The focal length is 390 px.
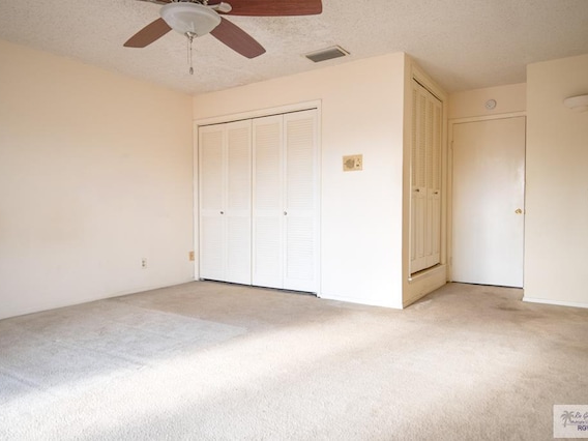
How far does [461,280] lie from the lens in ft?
16.7

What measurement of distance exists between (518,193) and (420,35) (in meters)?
2.49

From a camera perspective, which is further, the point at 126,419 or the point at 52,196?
the point at 52,196

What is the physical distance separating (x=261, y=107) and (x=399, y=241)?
2295 mm

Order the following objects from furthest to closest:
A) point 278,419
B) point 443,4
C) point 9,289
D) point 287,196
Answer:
point 287,196
point 9,289
point 443,4
point 278,419

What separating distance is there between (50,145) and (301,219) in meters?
2.63

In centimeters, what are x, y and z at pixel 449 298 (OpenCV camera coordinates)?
(167, 84, 418)

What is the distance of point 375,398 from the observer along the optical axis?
1.97 metres

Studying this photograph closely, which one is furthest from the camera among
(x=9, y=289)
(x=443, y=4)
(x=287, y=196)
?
(x=287, y=196)

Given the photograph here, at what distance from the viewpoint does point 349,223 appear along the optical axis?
13.3ft

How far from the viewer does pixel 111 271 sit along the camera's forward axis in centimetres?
435

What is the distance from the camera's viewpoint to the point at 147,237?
4.74m

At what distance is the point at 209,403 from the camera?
6.36 feet

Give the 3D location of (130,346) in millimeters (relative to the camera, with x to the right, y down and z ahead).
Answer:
(-1150, 888, 2782)

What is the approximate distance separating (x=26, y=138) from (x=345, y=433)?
3.74 metres

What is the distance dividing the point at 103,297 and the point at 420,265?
350 cm

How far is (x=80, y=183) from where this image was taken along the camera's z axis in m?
4.07

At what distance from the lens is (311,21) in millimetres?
3094

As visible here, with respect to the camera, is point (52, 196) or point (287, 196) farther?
point (287, 196)

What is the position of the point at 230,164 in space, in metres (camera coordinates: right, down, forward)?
(-0.81, -0.72, 5.03)

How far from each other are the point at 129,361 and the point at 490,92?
488 cm

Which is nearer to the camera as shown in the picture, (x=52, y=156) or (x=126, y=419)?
(x=126, y=419)

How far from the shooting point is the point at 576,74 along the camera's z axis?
3.84 m
